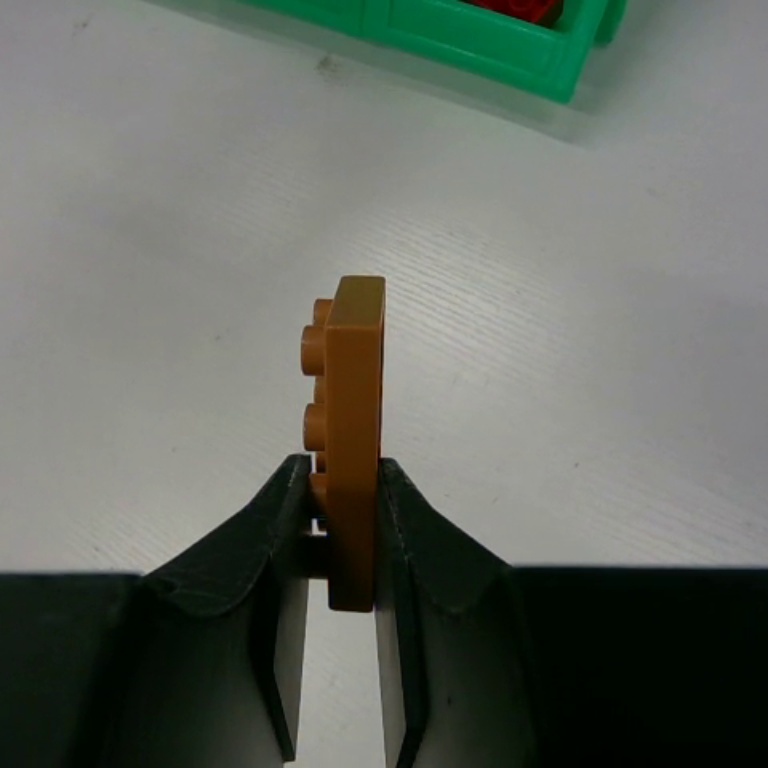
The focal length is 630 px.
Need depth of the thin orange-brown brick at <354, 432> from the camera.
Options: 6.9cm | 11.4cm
11.4cm
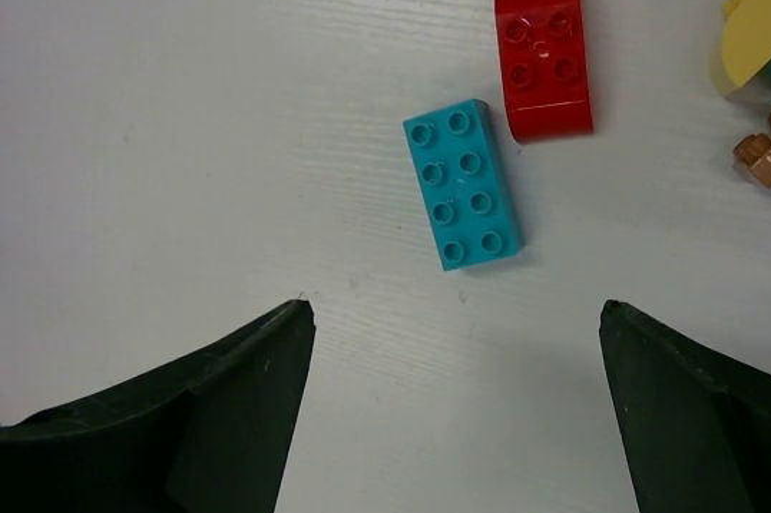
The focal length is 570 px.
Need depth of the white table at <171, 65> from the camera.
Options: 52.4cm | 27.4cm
27.4cm
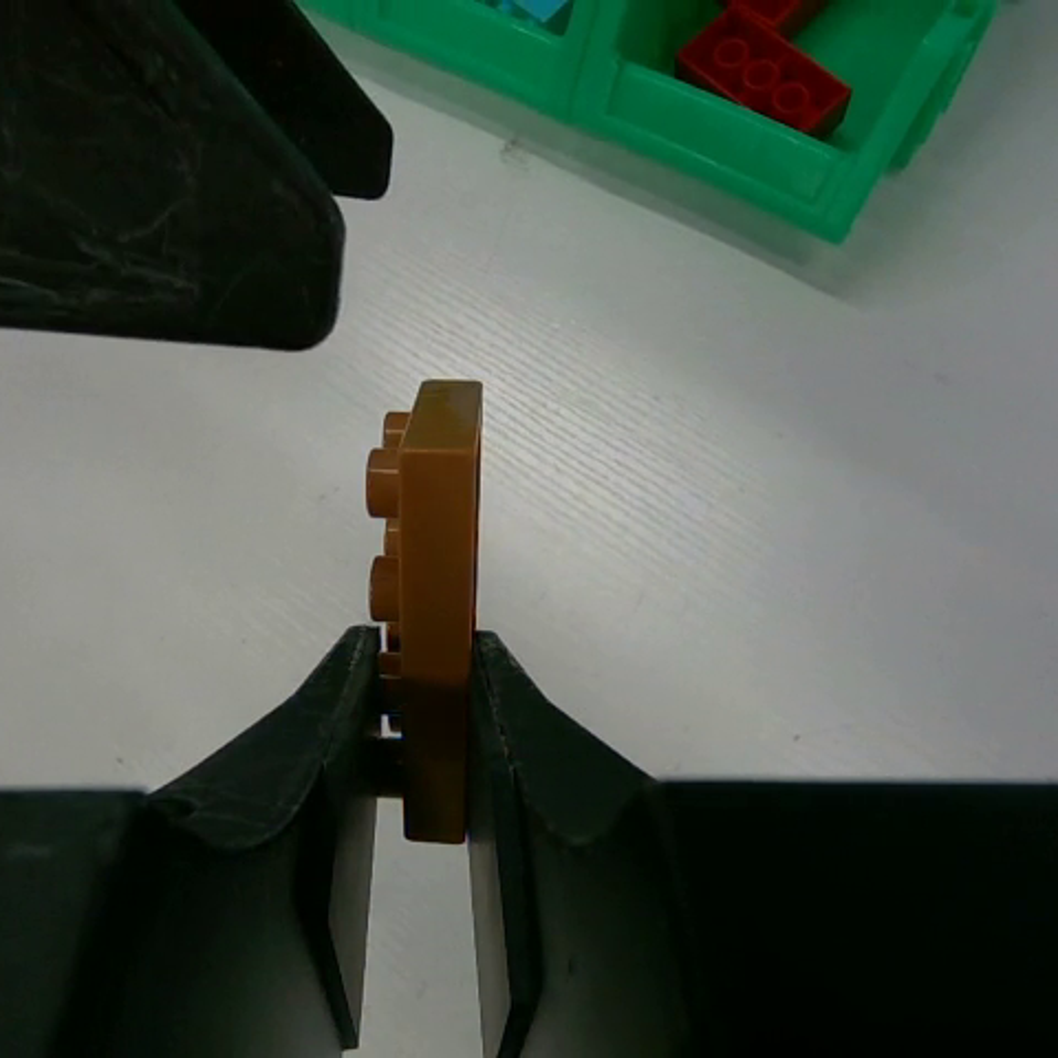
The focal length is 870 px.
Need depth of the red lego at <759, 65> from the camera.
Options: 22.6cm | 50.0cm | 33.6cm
33.6cm
